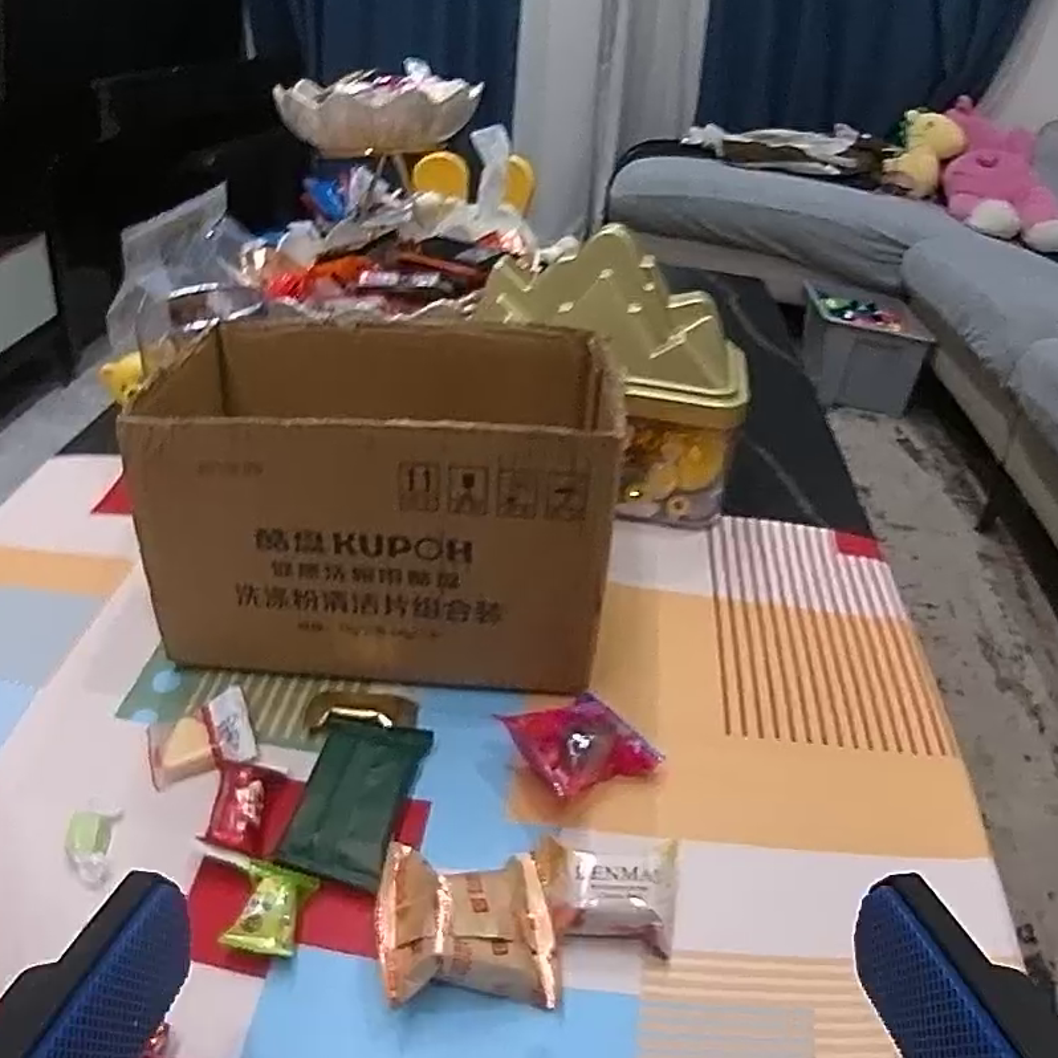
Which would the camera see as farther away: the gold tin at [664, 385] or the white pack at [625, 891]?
gold tin
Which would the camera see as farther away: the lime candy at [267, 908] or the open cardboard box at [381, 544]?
open cardboard box
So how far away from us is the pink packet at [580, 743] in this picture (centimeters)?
36.5
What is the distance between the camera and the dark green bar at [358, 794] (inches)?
14.3
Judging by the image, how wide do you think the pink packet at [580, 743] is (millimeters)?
39
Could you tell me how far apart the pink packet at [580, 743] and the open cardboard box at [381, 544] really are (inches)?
5.0
